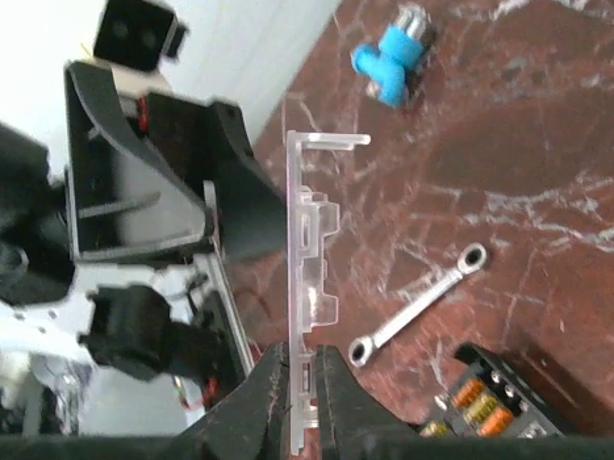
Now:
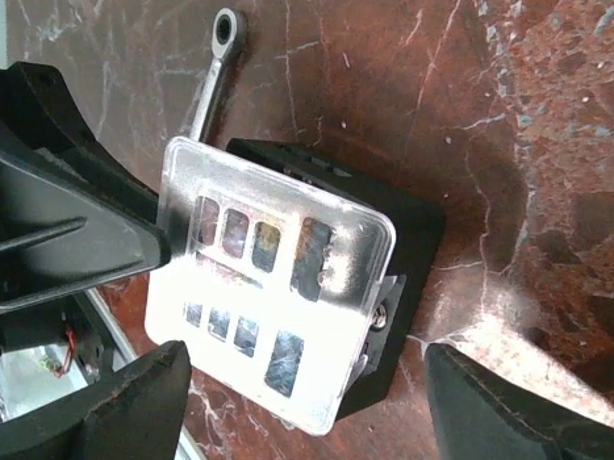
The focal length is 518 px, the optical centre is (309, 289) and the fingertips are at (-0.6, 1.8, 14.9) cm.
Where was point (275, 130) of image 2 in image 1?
[485, 337]
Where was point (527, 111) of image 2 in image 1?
out of view
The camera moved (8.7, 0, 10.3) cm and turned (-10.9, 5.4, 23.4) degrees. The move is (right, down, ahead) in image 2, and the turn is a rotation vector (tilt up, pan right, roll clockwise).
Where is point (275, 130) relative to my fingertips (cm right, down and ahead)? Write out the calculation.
Match in image 1: (485, 337)
Lens distortion: small
Corrected for the turn = (485, 337) rotated by (10.9, -5.4, -23.4) degrees = (420, 178)
Shift in x = 420 - 275 = 145 px
Pixels from centre = 420 - 309 = 111 px
Depth = (focal length * move right - pixels from centre * move ahead) / shift = (518 * 8.7 - 111 * 10.3) / 145 = (4506.6 - 1143.3) / 145 = 3363.3 / 145 = 23.2 cm
Right of the camera = (x - centre x) * depth / focal length = (275 - 309) * 23.2 / 518 = -1.5 cm
Down from the camera = (y - centre y) * depth / focal length = (130 - 289) * 23.2 / 518 = -7.1 cm
Offset = (right, down, depth) - fingertips = (-1.5, -7.1, 23.2) - (-0.6, 1.8, 14.9) = (-0.9, -8.9, 8.3) cm
If I closed now, would that point be between the fingertips? no
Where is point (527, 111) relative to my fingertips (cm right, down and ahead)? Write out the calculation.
Match in image 1: out of view, so can't triangulate
Depth by eye ~ 14.6 cm
Right of the camera = (x - centre x) * depth / focal length = (527 - 309) * 14.6 / 518 = 6.1 cm
Down from the camera = (y - centre y) * depth / focal length = (111 - 289) * 14.6 / 518 = -5.0 cm
Offset = (right, down, depth) - fingertips = (6.1, -5.0, 14.6) - (-0.6, 1.8, 14.9) = (6.7, -6.8, -0.3) cm
If I closed now, would that point be between the fingertips? no
